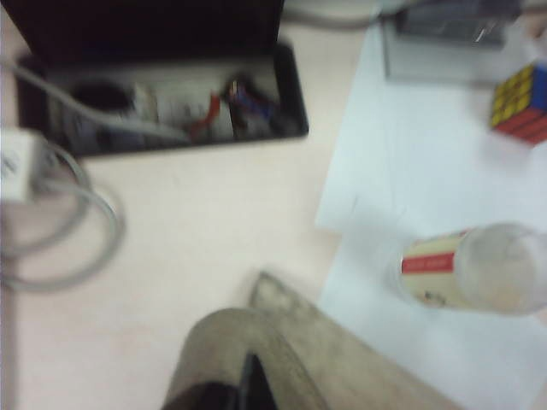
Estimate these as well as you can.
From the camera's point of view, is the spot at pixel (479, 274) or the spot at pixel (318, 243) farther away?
the spot at pixel (318, 243)
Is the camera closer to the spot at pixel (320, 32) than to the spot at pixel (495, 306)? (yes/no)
no
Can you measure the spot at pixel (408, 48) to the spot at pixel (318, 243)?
250mm
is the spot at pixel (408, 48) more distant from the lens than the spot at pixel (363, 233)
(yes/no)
yes
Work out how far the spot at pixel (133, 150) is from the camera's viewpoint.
363mm
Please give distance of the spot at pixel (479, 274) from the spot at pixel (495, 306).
23mm
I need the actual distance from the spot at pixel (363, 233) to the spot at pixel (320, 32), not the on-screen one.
228mm
